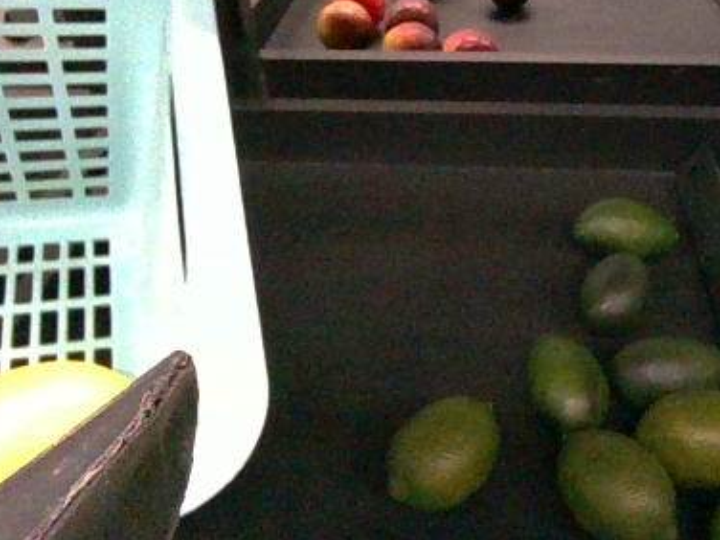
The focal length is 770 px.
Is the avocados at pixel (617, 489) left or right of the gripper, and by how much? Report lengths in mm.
right by 98
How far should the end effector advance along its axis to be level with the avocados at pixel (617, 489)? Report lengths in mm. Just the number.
250
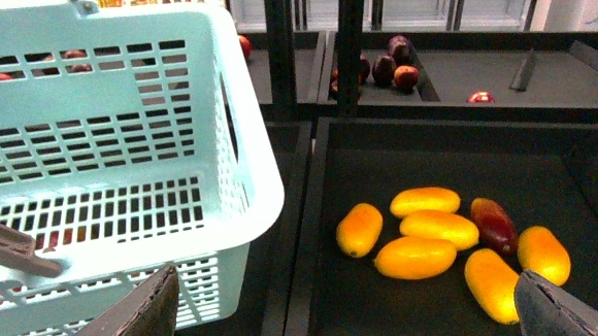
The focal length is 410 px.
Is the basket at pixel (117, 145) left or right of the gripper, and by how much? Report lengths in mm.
left by 226
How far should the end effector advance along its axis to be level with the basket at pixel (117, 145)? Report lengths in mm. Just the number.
341
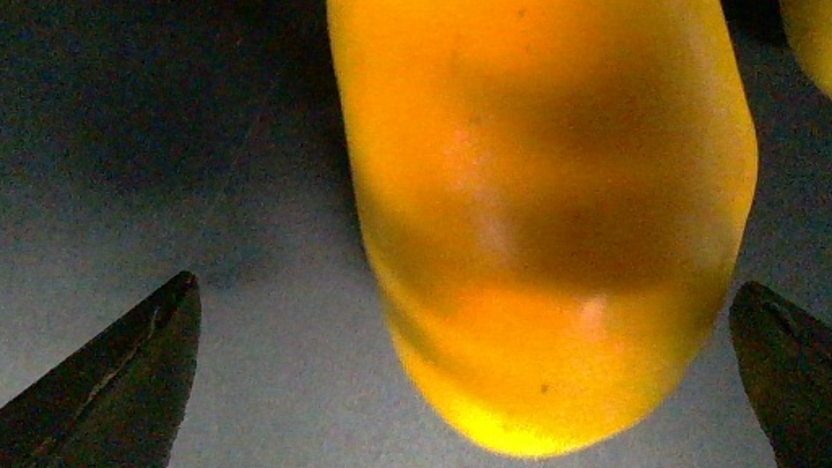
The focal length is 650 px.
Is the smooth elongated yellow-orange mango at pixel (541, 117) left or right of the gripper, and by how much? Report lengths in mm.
right by 8
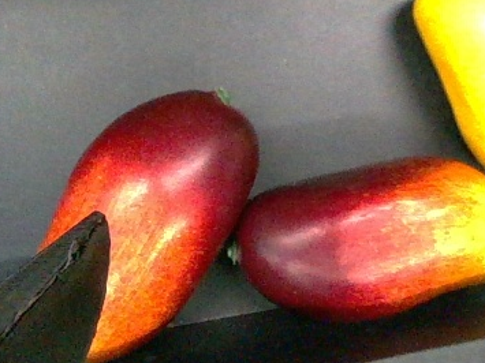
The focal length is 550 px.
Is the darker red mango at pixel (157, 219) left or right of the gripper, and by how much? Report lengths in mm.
left by 54
